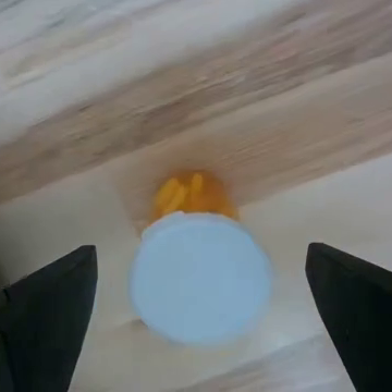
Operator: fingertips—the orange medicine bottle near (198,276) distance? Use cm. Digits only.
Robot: 1.1
